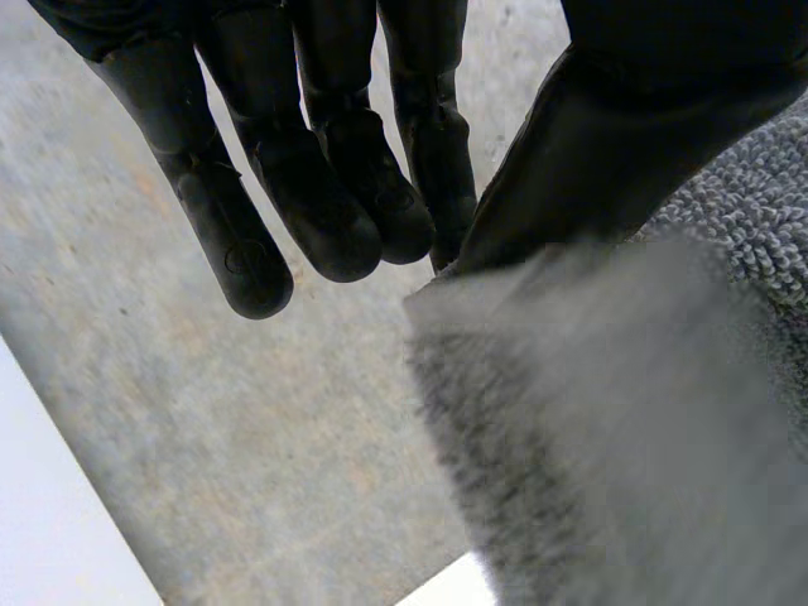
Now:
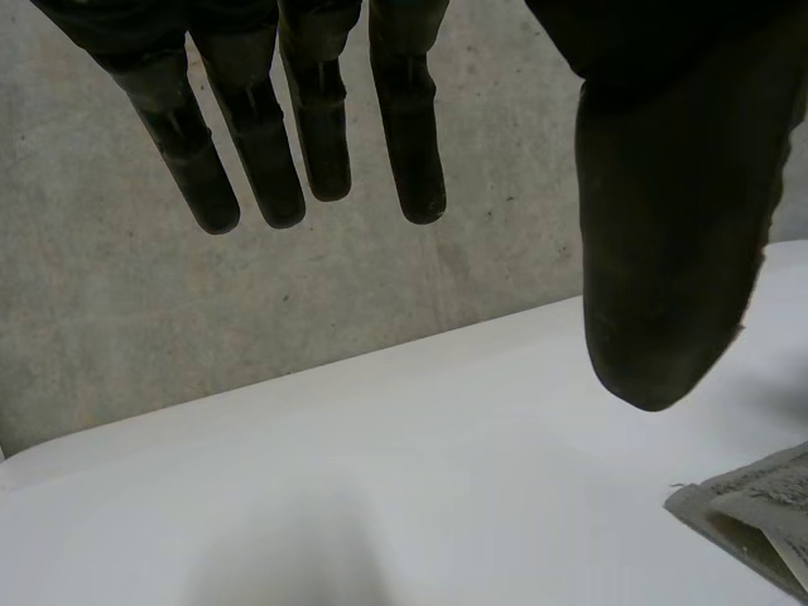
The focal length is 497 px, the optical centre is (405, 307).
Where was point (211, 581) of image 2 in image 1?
out of view
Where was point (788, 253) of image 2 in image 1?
out of view
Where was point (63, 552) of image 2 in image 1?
out of view
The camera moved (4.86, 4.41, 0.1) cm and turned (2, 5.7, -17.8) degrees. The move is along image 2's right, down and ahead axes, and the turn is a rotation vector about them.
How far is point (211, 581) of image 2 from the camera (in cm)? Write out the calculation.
Match in image 1: out of view, so can't triangulate
Estimated depth ≈ 26.4 cm
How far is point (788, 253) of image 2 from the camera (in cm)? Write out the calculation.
Match in image 1: out of view, so can't triangulate
Estimated depth ≈ 76.6 cm
